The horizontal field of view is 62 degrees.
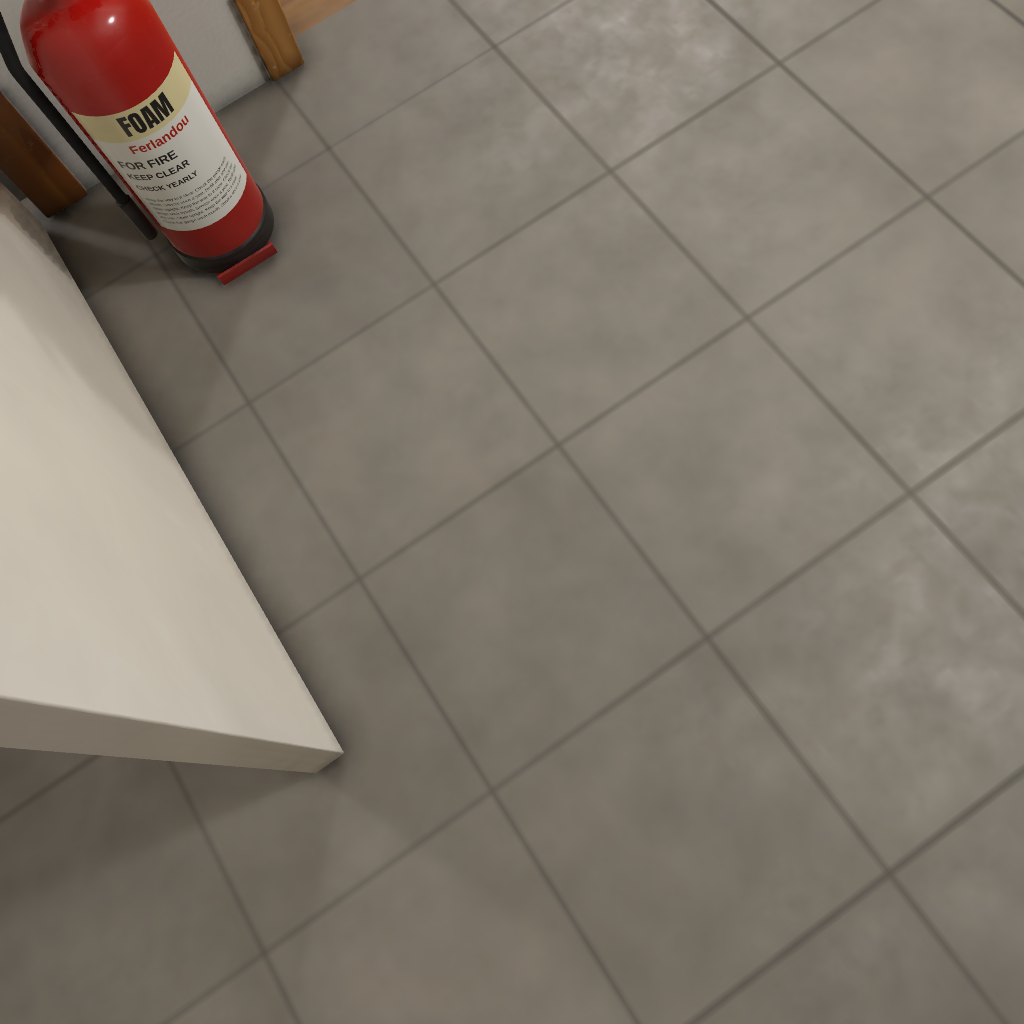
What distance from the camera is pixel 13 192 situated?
51.43 inches

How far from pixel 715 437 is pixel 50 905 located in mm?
950

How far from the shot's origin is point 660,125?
1.210 meters

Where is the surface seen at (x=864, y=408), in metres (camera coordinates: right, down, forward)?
(0.434, -0.127, 1.040)

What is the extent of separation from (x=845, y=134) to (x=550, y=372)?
538mm

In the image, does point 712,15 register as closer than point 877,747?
No

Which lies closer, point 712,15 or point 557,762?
point 557,762

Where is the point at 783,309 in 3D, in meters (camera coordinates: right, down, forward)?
(0.352, -0.262, 1.096)

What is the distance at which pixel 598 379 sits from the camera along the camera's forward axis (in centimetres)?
109.3

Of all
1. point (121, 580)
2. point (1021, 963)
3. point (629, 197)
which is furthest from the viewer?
point (629, 197)

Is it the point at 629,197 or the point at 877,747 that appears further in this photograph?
the point at 629,197

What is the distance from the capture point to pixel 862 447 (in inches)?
40.35

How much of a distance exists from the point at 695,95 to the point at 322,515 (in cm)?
80.2

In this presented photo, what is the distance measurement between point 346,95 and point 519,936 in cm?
118.7

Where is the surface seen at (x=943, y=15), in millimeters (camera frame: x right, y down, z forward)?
(621, -715, 1217)

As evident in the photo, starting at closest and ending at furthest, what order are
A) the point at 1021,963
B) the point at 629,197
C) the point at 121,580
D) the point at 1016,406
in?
the point at 121,580 → the point at 1021,963 → the point at 1016,406 → the point at 629,197

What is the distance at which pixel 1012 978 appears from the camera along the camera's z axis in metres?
0.835

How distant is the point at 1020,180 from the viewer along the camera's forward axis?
3.666 feet

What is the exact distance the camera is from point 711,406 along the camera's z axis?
1.064 meters

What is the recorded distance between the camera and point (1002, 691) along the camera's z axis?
0.920 metres

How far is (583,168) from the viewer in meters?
1.201

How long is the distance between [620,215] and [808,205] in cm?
25.2

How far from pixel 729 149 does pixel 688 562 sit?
0.603 meters
